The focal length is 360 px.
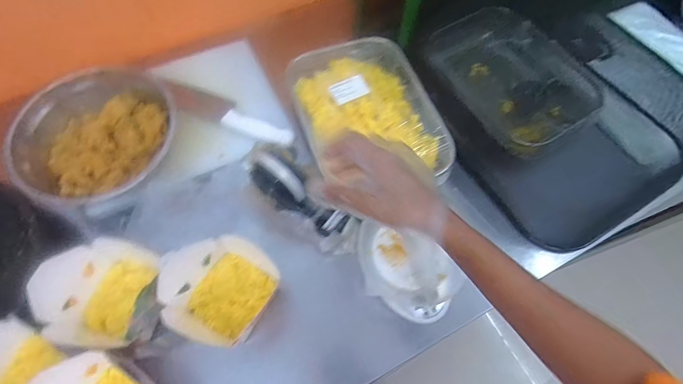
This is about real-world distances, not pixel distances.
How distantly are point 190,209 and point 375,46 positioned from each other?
424mm

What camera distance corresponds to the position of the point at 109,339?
47.3 cm

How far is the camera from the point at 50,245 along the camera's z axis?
516 mm

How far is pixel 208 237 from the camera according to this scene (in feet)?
1.880

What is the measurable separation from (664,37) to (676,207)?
340 millimetres

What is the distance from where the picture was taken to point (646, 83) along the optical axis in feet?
2.006

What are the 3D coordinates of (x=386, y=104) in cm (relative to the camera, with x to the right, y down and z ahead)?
(7.6, -14.6, 61.0)

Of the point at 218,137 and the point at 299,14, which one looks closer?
the point at 218,137

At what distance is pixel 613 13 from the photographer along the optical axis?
33.39 inches

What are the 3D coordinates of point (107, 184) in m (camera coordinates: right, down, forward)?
(-0.356, -0.011, 0.554)

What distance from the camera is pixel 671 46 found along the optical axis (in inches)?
29.05

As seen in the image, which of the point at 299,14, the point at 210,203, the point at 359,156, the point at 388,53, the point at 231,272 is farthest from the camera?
the point at 299,14

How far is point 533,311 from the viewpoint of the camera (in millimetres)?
311

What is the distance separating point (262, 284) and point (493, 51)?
59.3cm

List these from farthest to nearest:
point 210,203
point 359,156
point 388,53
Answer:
point 388,53, point 210,203, point 359,156

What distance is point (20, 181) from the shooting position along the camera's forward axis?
0.525 metres

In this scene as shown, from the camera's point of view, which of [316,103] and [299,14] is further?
[299,14]

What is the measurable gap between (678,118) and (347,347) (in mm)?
684

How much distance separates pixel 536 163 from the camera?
682 millimetres

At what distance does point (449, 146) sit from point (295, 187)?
0.269 m

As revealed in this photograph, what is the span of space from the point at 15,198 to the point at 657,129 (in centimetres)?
102.3

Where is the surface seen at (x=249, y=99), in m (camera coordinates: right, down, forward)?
(-0.165, -0.165, 0.650)
